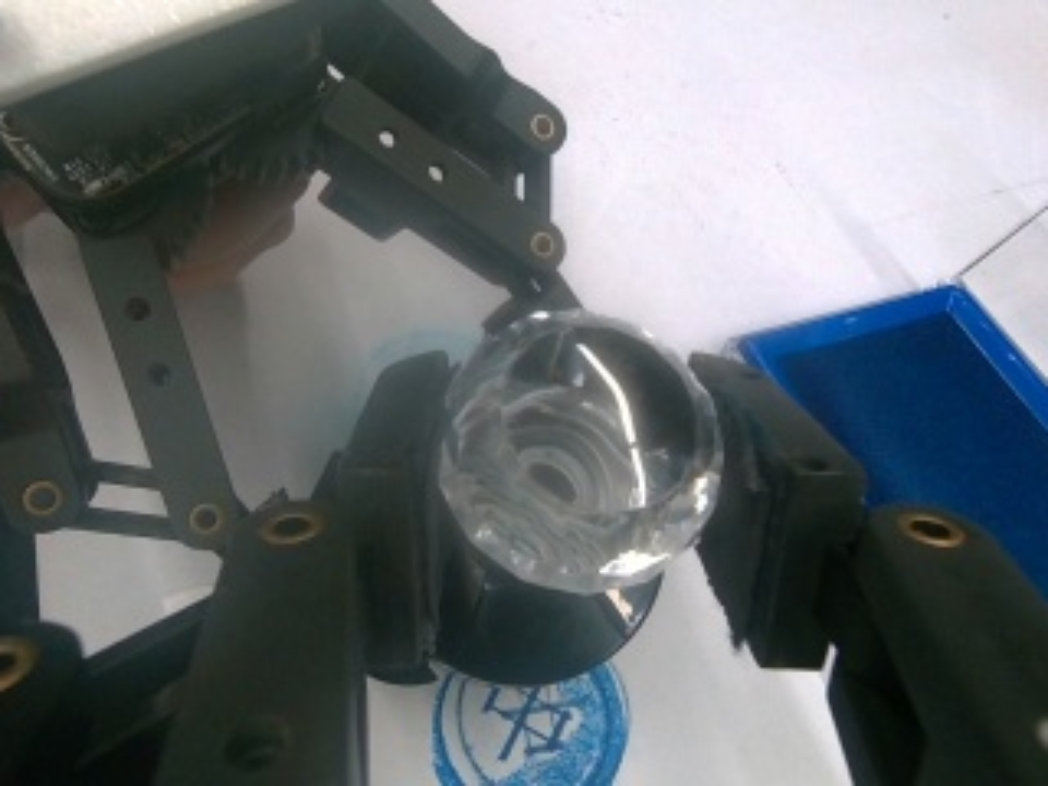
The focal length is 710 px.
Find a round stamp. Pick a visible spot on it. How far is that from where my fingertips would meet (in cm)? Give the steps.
Where the fingertips would meet: pixel (565, 434), depth ≈ 11.2 cm
Round stamp: pixel (519, 735), depth ≈ 15.9 cm
Ahead = object depth - fingertip depth = 15.9 - 11.2 = 4.7 cm
Right of the fingertips ≈ -0.7 cm
Down from the fingertips ≈ 7.0 cm
Total distance = √(ahead² + right² + down²) = √(4.7² + (-0.7)² + 7.0²) = 8.5 cm
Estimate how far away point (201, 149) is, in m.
0.104
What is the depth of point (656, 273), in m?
0.238
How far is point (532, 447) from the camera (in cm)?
8.1
